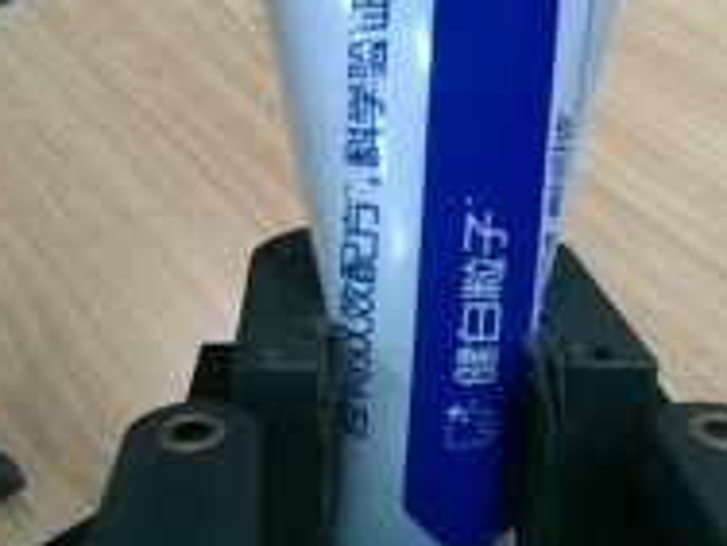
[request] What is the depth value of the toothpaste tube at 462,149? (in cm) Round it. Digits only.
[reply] 8
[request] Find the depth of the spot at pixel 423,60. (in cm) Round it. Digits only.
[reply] 7
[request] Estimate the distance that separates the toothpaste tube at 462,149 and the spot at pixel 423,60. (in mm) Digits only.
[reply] 9
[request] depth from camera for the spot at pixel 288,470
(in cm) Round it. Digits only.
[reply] 8
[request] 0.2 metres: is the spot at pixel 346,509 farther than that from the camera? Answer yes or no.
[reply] no
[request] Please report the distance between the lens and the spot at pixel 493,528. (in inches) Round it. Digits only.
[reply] 3
